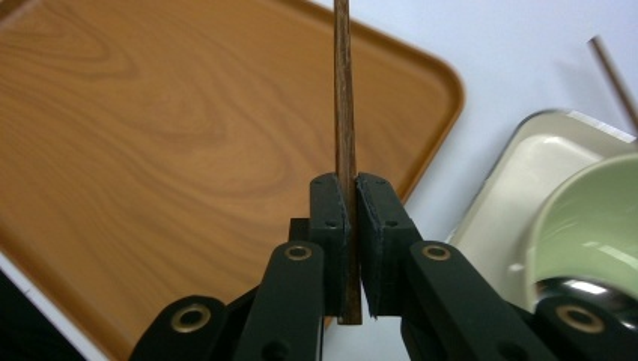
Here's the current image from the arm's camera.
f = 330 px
Please report the distance between the lens and the spot at pixel (92, 298).
About 194 mm
which is deeper the spot at pixel (376, 133) or the green bowl seen at (595, 226)
The spot at pixel (376, 133)
Out of the spot at pixel (136, 110) and the spot at pixel (286, 196), which one is the farther away?
The spot at pixel (136, 110)
Estimate how far from the lens the spot at pixel (300, 109) is.
About 231 mm
Please report the distance between the lens and the spot at pixel (232, 170).
About 217 mm
Tell me the distance between the spot at pixel (92, 298) and the green bowl seen at (595, 226).
About 281 mm
What's the depth to the spot at pixel (414, 199)?
About 204 mm
